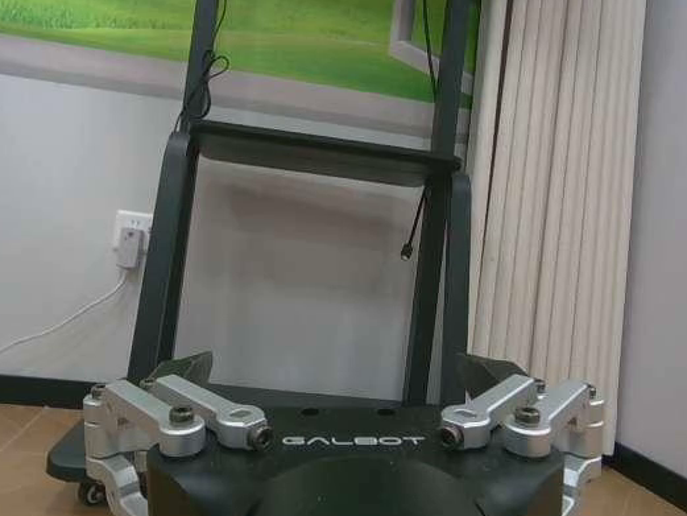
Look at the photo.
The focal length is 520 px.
<question>What depth does the camera see point (205, 207) at in mm? Number only.</question>
<answer>1129</answer>
<question>What's the z-distance of point (347, 342) from the camera in mm? Number only.</question>
<answer>1207</answer>
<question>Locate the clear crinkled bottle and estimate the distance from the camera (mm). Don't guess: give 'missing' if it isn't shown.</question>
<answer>missing</answer>
<question>Locate a black TV stand and estimate the distance from the camera (mm). Don't guess: give 'missing' if it isn't shown.</question>
<answer>(323, 153), 915 mm</answer>
